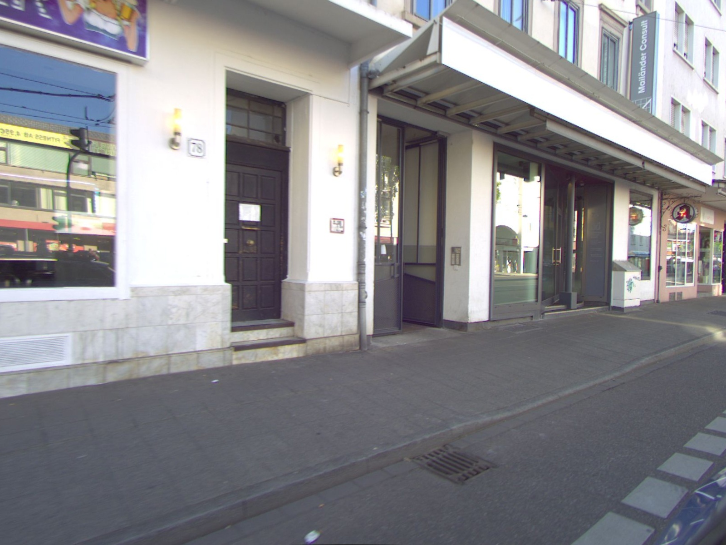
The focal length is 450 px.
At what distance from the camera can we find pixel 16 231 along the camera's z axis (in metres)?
3.96

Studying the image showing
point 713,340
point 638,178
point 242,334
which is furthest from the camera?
point 638,178

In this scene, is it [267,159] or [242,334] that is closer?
[242,334]

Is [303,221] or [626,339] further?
[626,339]

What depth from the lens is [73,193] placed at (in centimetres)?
423

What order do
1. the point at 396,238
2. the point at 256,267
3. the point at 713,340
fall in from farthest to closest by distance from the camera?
the point at 713,340 → the point at 396,238 → the point at 256,267

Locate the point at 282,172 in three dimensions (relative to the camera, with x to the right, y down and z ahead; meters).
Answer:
(-1.13, -1.36, 6.28)

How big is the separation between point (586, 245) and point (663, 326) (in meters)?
3.47

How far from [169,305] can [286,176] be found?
7.92 feet

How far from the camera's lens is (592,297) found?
41.6 ft

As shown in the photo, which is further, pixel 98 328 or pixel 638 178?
pixel 638 178

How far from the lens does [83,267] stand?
4.32 m

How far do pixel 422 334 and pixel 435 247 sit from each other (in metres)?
1.98

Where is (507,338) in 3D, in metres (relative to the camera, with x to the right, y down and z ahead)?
(2.45, 1.08, 7.78)

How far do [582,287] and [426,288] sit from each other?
6.29 m

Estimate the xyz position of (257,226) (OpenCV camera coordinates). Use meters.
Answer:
(-1.43, -0.59, 6.02)

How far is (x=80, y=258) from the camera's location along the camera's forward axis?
428 cm

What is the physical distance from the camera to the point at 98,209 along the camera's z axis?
4.39 meters

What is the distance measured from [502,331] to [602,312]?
179 inches

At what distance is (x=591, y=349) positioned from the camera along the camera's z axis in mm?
7482

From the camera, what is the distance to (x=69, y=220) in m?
4.22

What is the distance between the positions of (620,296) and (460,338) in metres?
7.17

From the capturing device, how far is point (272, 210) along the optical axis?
622cm
